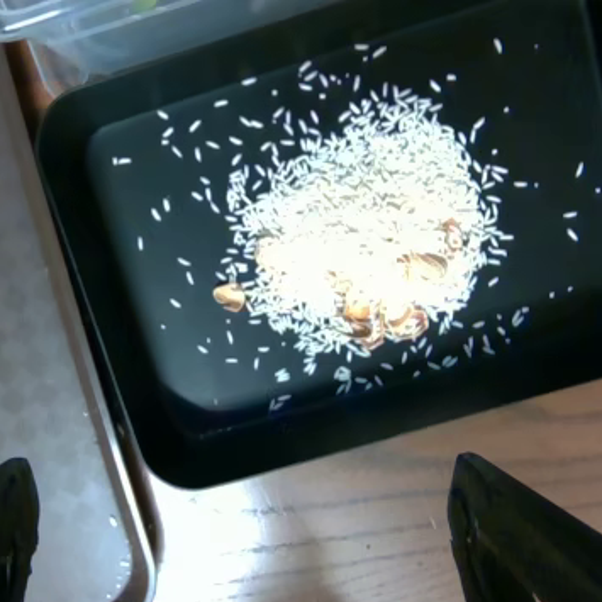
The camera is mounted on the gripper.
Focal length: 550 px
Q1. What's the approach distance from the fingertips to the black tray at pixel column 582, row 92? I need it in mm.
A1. 211 millimeters along the approach axis.

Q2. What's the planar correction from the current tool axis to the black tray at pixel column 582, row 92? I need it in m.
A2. Shift 0.168 meters to the right and 0.054 meters up.

